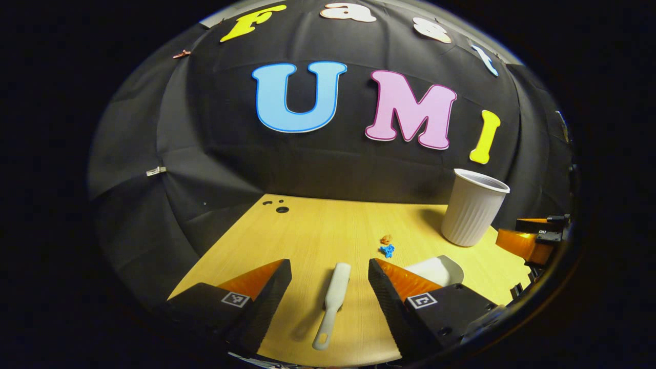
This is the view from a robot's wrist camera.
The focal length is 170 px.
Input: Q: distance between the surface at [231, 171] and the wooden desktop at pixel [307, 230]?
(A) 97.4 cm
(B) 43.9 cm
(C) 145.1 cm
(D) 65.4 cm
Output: B
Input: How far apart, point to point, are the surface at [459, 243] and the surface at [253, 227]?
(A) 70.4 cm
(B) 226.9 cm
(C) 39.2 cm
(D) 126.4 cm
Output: A
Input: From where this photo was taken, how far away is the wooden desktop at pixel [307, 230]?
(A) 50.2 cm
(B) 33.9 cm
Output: A
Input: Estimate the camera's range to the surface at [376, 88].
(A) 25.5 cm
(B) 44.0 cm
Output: B
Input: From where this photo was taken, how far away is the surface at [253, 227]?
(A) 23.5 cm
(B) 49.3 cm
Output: B
